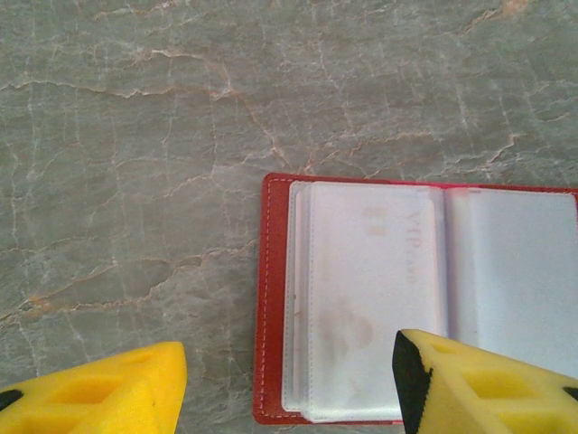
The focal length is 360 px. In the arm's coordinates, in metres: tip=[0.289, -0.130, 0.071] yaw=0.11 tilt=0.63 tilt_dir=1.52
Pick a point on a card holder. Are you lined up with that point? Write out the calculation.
Card holder: at (271, 298)
Where the gripper would land if it went straight down: (275, 323)
Gap right in the picture ≈ -0.002 m
Gap up in the picture ≈ 0.010 m
Picture right, in the arm's axes = (cos(yaw), sin(yaw)) = (cos(0.11), sin(0.11)) = (0.994, 0.110)
Picture up, in the arm's axes = (-sin(yaw), cos(yaw)) = (-0.110, 0.994)
Move = gap right · picture right + gap up · picture up = -0.002 · (0.994, 0.110) + 0.010 · (-0.110, 0.994) = (-0.003, 0.010) m
Target = tip + move = (0.289, -0.130) + (-0.003, 0.010) = (0.286, -0.120) m
Distance to move = √((-0.003)² + 0.010²) = 0.010 m
Lined up (within 0.02 m)? 0.010 < 0.02, so yes
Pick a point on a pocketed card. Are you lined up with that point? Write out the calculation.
Pocketed card: at (375, 271)
Where the gripper would land if it went straight down: (275, 323)
Gap right in the picture ≈ 0.041 m
Gap up in the picture ≈ 0.021 m
Picture right, in the arm's axes = (cos(yaw), sin(yaw)) = (cos(0.11), sin(0.11)) = (0.994, 0.110)
Picture up, in the arm's axes = (-sin(yaw), cos(yaw)) = (-0.110, 0.994)
Move = gap right · picture right + gap up · picture up = 0.041 · (0.994, 0.110) + 0.021 · (-0.110, 0.994) = (0.038, 0.025) m
Target = tip + move = (0.289, -0.130) + (0.038, 0.025) = (0.327, -0.105) m
Distance to move = √(0.038² + 0.025²) = 0.045 m
Lined up (within 0.02 m)? 0.045 ≥ 0.02, so no
